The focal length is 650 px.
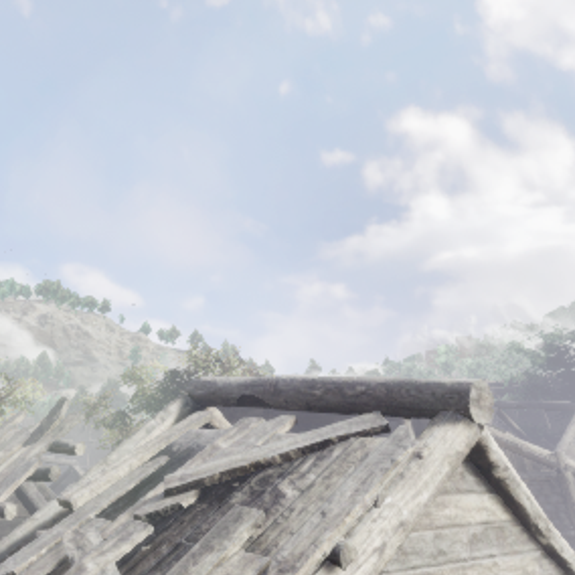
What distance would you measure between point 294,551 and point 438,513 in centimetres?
191

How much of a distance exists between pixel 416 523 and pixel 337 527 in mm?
947

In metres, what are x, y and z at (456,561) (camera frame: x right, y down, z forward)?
(1.54, 2.58, 7.40)

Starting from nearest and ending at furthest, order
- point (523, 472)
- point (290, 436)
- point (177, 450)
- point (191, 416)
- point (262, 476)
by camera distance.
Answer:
1. point (262, 476)
2. point (290, 436)
3. point (177, 450)
4. point (191, 416)
5. point (523, 472)

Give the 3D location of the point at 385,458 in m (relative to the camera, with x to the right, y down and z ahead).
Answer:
(0.86, 1.59, 7.02)

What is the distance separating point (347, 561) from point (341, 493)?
29.5 inches

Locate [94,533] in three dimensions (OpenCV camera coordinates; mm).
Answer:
(-2129, 2554, 7342)

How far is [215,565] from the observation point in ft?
19.9

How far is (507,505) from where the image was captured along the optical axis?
27.3 feet

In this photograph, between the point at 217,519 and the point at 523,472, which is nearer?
the point at 217,519

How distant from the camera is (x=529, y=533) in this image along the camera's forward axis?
340 inches

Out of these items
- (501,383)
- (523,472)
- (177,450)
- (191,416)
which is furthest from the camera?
(501,383)

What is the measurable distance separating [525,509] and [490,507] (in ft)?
1.88

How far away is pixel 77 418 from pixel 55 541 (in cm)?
512

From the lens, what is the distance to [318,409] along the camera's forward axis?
29.8ft

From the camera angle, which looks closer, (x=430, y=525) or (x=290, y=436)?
(x=430, y=525)

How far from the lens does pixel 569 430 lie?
3654cm

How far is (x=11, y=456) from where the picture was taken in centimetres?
1216

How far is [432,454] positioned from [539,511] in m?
2.24

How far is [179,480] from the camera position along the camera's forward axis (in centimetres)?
758

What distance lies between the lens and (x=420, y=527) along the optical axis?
7.00m

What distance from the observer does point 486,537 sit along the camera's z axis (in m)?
7.91

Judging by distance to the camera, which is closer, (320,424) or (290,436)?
(290,436)
